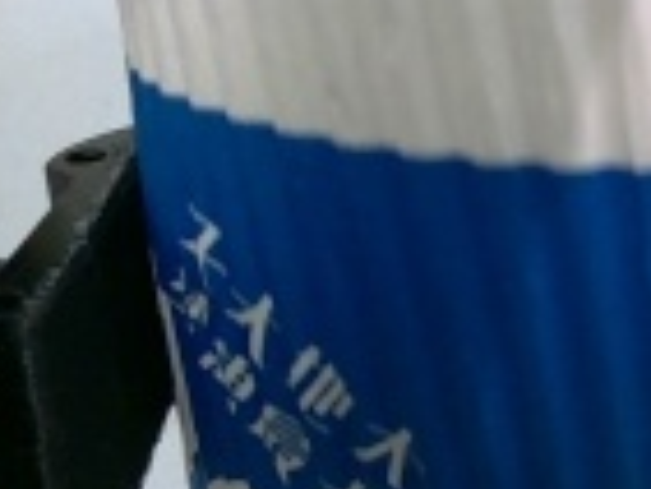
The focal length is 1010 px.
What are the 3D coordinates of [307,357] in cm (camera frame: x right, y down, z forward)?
(-0.1, 0.8, 7.2)

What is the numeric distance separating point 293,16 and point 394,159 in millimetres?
11

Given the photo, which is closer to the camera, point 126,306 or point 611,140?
point 611,140

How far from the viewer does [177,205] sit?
7.6cm

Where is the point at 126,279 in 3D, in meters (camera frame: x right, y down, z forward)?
(-0.018, 0.003, 0.094)

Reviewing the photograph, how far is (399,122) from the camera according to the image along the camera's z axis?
6.1cm

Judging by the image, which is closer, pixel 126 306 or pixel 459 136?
pixel 459 136

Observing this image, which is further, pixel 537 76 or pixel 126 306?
pixel 126 306

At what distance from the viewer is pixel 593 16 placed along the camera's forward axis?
0.055 meters

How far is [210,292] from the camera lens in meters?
0.076

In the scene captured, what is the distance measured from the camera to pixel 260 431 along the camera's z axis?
77 millimetres

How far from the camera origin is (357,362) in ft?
0.229

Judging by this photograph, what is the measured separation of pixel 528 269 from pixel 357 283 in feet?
0.038

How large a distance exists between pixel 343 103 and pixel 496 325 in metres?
0.018

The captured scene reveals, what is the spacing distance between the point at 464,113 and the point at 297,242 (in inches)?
0.60

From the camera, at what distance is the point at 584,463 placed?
2.73 inches

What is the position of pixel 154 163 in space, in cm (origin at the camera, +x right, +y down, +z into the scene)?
(-1.3, -0.6, 7.8)

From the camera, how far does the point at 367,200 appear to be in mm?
64

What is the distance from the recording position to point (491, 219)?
0.062m
